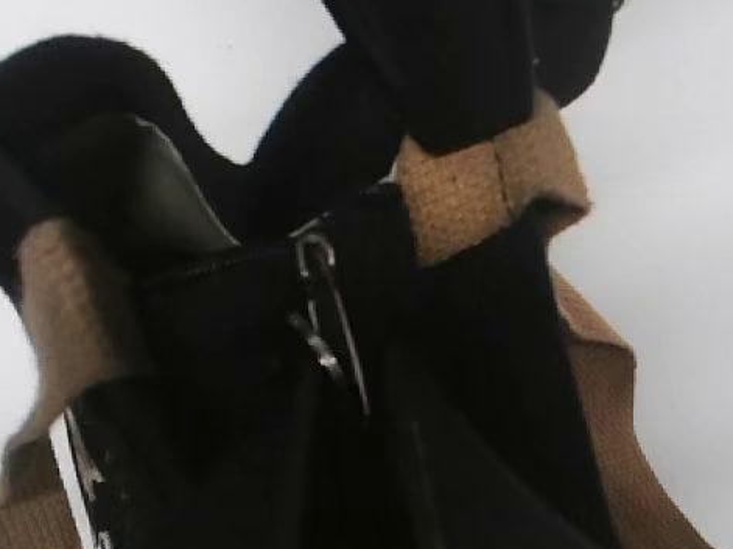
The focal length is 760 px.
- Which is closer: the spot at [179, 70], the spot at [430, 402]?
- The spot at [430, 402].
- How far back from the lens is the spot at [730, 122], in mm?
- Approximately 308 mm.
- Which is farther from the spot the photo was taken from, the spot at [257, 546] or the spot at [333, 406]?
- The spot at [333, 406].
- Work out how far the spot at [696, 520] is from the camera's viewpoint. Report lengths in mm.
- Approximately 280 mm.
